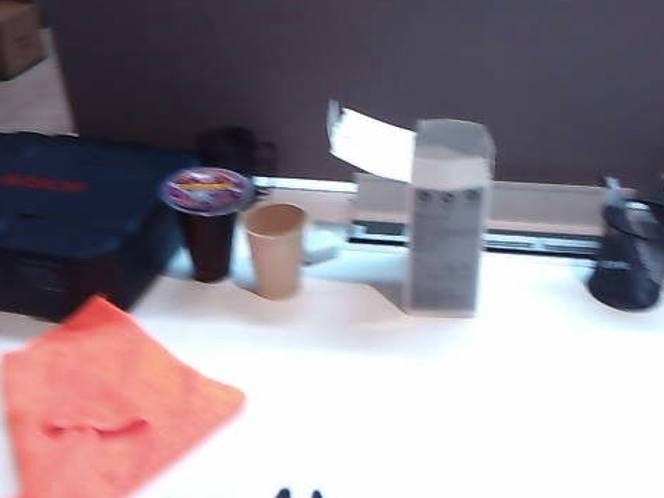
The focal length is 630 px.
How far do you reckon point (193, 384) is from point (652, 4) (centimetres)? 64.8
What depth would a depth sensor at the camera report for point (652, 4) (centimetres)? 71.2
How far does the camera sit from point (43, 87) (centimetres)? 306.6
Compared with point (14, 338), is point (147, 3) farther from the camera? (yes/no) Yes
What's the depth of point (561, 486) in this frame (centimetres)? 50.2
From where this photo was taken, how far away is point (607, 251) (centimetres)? 69.8
